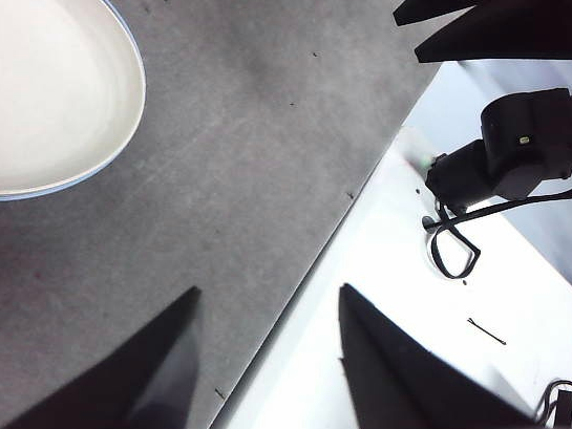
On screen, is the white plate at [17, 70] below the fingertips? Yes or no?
No.
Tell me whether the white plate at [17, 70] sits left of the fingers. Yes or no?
Yes.
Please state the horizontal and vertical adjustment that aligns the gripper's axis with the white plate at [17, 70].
Left by 16.8 cm; up by 3.1 cm.
